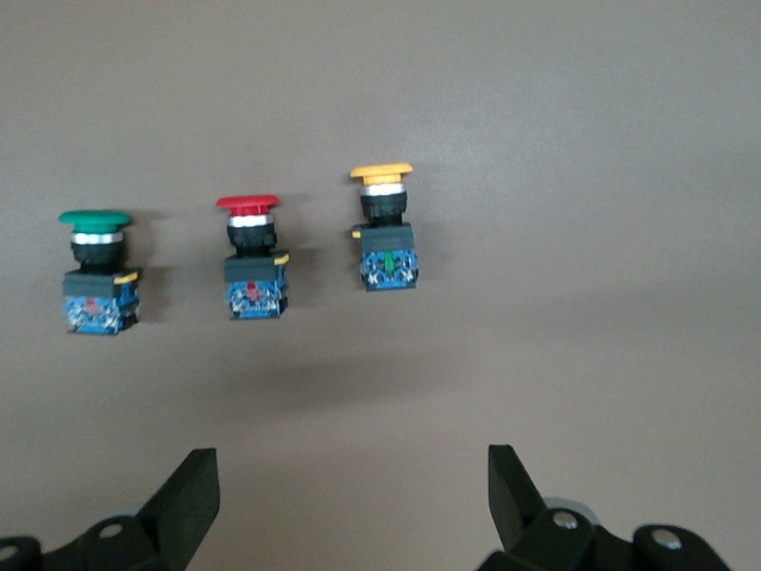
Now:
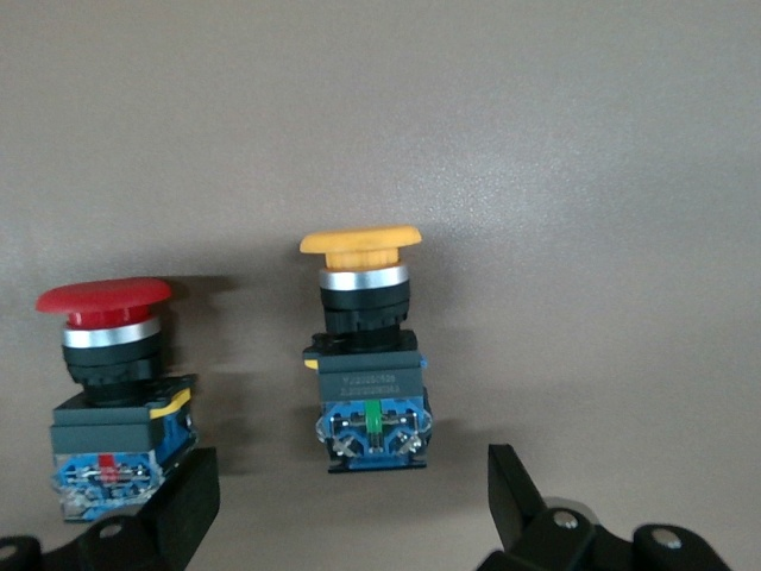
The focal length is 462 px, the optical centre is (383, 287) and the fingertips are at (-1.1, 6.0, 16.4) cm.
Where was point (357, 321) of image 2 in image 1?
[379, 211]
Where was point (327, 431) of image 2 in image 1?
[365, 269]
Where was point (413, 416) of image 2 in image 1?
[409, 261]
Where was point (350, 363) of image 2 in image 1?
[376, 232]
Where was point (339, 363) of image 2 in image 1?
[371, 232]
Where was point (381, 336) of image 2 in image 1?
[392, 219]
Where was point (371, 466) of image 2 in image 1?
[387, 287]
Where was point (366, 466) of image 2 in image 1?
[385, 287]
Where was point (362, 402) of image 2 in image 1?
[383, 253]
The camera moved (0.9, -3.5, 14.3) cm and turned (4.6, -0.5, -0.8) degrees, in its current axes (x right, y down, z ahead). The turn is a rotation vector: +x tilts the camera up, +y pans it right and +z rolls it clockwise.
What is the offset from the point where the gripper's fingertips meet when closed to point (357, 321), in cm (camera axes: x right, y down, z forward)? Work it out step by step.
In image 1: (379, 211)
Lens distortion: small
Corrected for the turn = (379, 211) rotated by (-4.6, 0.5, 0.8) degrees = (384, 249)
Parallax in y = 249 - 321 = -72 px
Pixels from centre = 249 - 287 = -38 px
Depth = (focal length * move down - pixels from centre * move ahead) / parallax = (462 * (-3.5) - (-38) * 14.3) / (-72) = (-1617 - (-543.4)) / (-72) = -1073.6 / (-72) = 14.9 cm
Right of the camera = (x - centre x) * depth / focal length = (357 - 383) * 14.9 / 462 = -0.8 cm
Down from the camera = (y - centre y) * depth / focal length = (321 - 287) * 14.9 / 462 = 1.1 cm
From the fingertips = (right, down, depth) - fingertips = (-0.8, 1.1, 14.9) - (-1.1, 6.0, 16.4) = (0.3, -4.9, -1.5) cm
Would closing now pinch that exact spot? no
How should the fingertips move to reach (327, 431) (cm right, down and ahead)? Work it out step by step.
In image 1: (365, 269)
Lens distortion: small
Corrected for the turn = (365, 269) rotated by (-4.6, 0.5, 0.8) degrees = (369, 306)
Parallax in y = 306 - 431 = -125 px
Pixels from centre = 306 - 287 = 19 px
Depth = (focal length * move down - pixels from centre * move ahead) / parallax = (462 * (-3.5) - 19 * 14.3) / (-125) = (-1617 - 271.7) / (-125) = -1888.7 / (-125) = 15.1 cm
Right of the camera = (x - centre x) * depth / focal length = (327 - 383) * 15.1 / 462 = -1.8 cm
Down from the camera = (y - centre y) * depth / focal length = (431 - 287) * 15.1 / 462 = 4.7 cm
From the fingertips = (right, down, depth) - fingertips = (-1.8, 4.7, 15.1) - (-1.1, 6.0, 16.4) = (-0.7, -1.3, -1.3) cm
Would closing now pinch that exact spot? maybe
